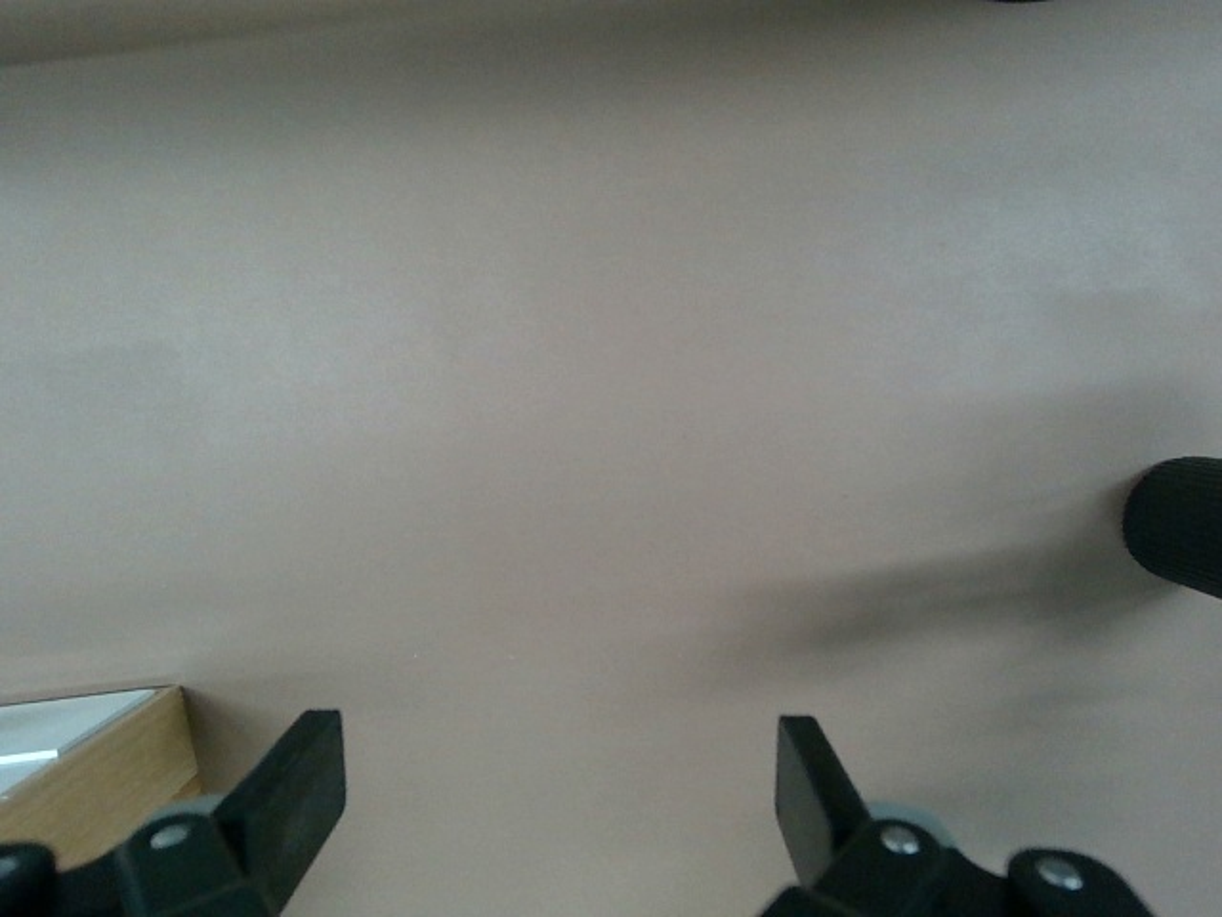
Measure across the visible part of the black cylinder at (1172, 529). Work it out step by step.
Actual size ~ 8.8 cm
Edges: (1172, 461), (1172, 581)
Apparent size = 581 - 461 = 120 px
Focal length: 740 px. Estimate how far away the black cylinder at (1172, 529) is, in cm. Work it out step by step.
Distance from the camera = focal length * actual size / apparent size = 740 * 8.8 / 120 = 54.3 cm
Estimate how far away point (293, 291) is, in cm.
54.9
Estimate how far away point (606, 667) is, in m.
0.576
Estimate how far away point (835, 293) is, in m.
0.543
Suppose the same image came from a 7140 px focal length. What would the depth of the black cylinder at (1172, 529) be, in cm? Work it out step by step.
Distance from the camera = focal length * actual size / apparent size = 7140 * 8.8 / 120 = 523.6 cm
